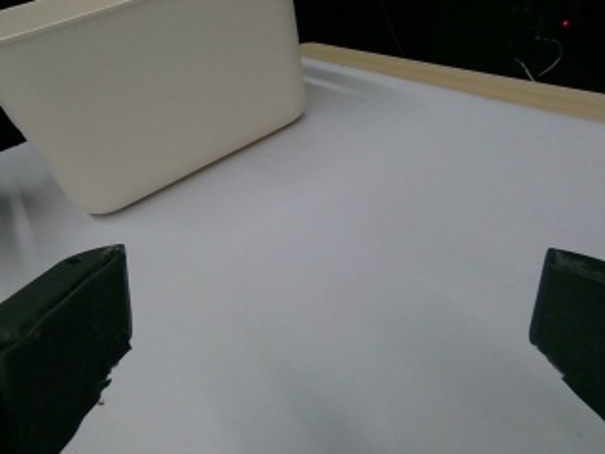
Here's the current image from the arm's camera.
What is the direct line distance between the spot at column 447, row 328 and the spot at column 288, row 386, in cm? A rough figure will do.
8 centimetres.
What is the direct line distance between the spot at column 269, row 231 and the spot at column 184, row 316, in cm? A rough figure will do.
8 centimetres.
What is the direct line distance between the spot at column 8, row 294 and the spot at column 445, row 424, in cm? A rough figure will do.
30 centimetres.
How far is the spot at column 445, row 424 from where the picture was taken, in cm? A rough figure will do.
17 centimetres.
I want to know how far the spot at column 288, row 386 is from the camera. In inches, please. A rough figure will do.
8 inches.
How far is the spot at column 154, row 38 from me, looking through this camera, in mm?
293 millimetres.
